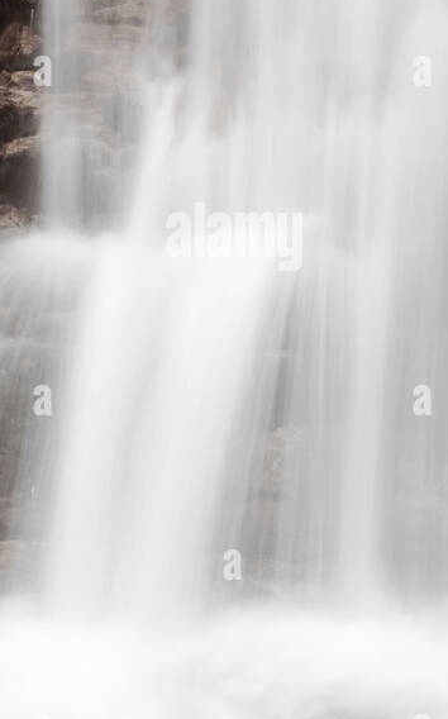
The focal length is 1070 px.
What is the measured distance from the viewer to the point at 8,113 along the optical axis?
10.6 metres

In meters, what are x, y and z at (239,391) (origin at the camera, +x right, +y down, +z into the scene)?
(0.12, 0.23, 8.03)

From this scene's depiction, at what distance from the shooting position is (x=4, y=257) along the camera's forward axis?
30.5ft

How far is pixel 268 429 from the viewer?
7941mm

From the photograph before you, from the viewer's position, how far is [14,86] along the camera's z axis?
10.6 m

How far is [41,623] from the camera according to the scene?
24.1ft

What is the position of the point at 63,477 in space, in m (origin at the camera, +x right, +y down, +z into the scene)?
(-1.18, 0.86, 7.97)

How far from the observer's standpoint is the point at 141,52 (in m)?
10.9

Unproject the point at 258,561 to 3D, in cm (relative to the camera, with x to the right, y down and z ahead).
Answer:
(25, 143, 772)

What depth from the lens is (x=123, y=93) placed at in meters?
10.7

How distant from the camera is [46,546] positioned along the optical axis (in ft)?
25.6

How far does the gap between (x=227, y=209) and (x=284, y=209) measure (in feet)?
1.82

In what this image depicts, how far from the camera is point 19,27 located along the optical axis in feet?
35.5
